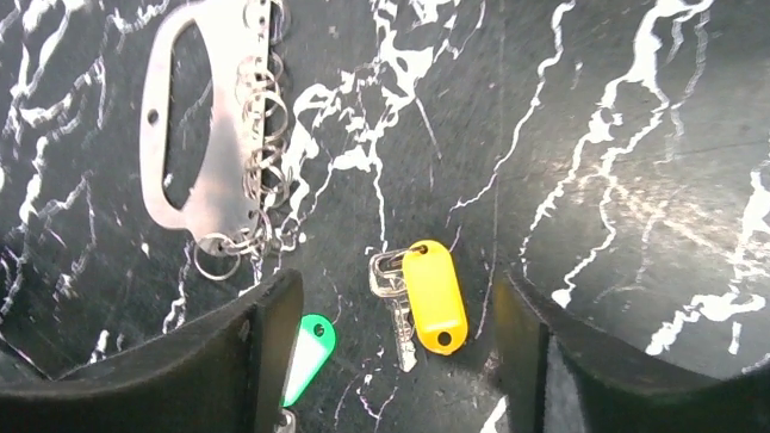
[INFO] the green key located at (x=318, y=336) left/right of gripper: Left
[INFO] the yellow-orange key located at (x=427, y=265) forward distance from tips along the gripper's pointing direction: 4.3 centimeters
[INFO] the yellow-orange key located at (x=427, y=265) left or right of hand: Right
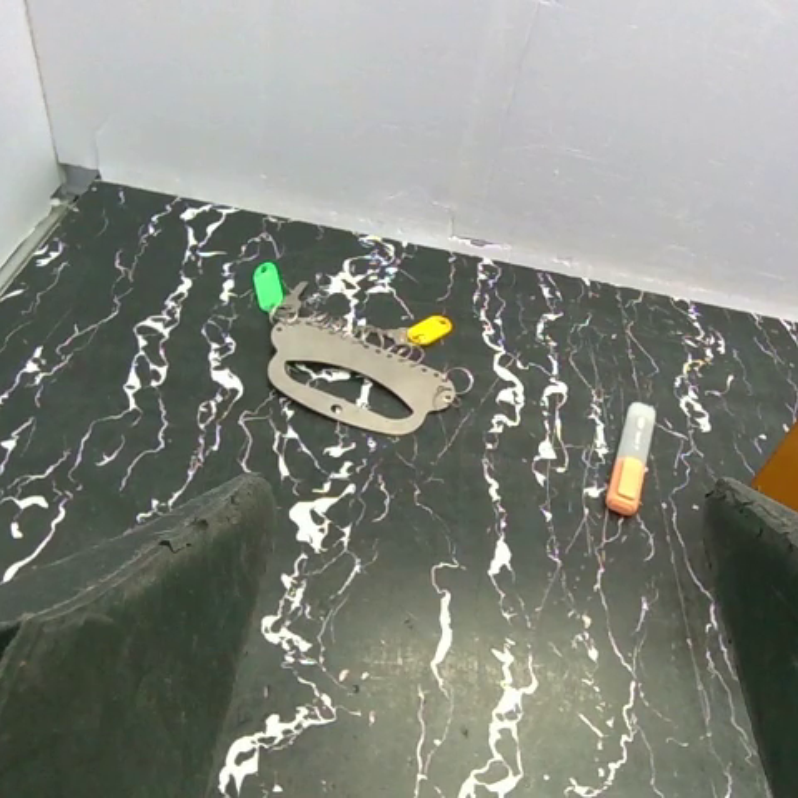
[INFO] the orange-and-grey stick left/right of gripper: Right
[INFO] the orange-and-grey stick forward distance from tips along the gripper's pointing direction: 21.8 centimeters
